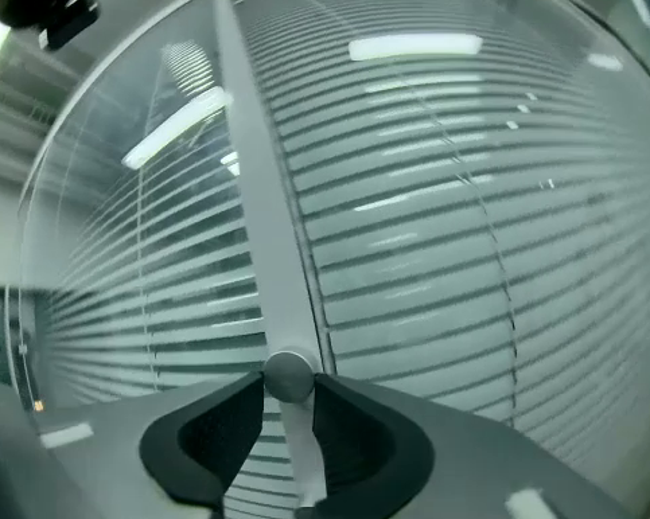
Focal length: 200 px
Prompt: What's the distance from my viewpoint to the surface at (341, 229)? A rough figure will do. Answer in a sentence.
Response: Its depth is about 6 in.

Prompt: Would you say the small round knob at (290, 371) lies more than 7 in from where the camera is? (Y/N)
Response: N

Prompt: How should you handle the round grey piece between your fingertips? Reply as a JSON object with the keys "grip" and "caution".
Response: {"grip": "close both fingers evenly on its opposite sides", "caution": "use gentle force and avoid pushing against the nearby glass"}

Prompt: What's nearer the camera in this picture, the surface at (201, 157) or the surface at (261, 336)? Answer in a sentence.
Response: The closer one is the surface at (261, 336).

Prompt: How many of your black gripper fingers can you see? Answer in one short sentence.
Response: Two black gripper fingers are visible.

Prompt: Need depth of the pale upright frame post at (252, 210) from the camera. A rough figure will do. Answer in a sentence.
Response: The depth is 5 in.

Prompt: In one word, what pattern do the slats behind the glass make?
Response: Stripes

